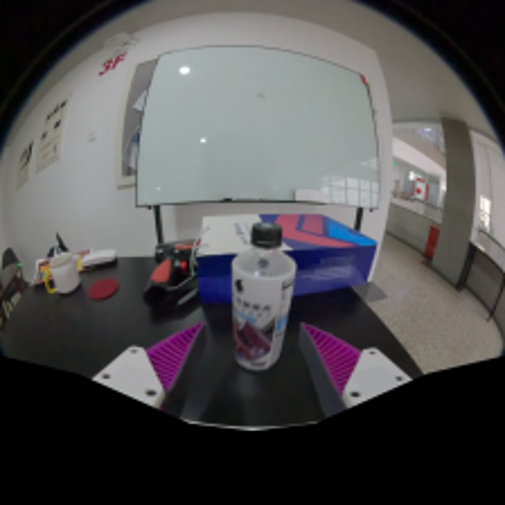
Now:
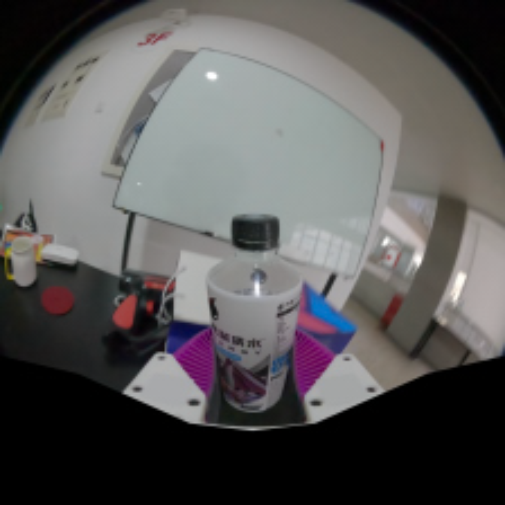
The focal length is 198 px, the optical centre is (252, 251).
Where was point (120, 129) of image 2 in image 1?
[120, 145]
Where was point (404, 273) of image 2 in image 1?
[437, 205]
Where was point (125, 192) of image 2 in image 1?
[143, 192]
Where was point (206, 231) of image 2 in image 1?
[224, 198]
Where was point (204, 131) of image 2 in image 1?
[193, 118]
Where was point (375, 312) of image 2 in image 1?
[417, 247]
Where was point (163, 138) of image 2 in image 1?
[160, 136]
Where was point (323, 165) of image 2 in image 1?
[312, 111]
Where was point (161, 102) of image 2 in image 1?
[146, 110]
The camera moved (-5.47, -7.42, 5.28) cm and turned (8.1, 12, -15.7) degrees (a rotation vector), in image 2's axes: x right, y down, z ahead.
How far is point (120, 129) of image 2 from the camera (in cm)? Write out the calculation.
Match in image 1: (120, 145)
Lens distortion: too large to triangulate
Depth ≈ 81.1 cm
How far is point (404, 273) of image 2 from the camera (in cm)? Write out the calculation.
Match in image 1: (437, 205)
Lens distortion: too large to triangulate
Depth ≈ 310.5 cm
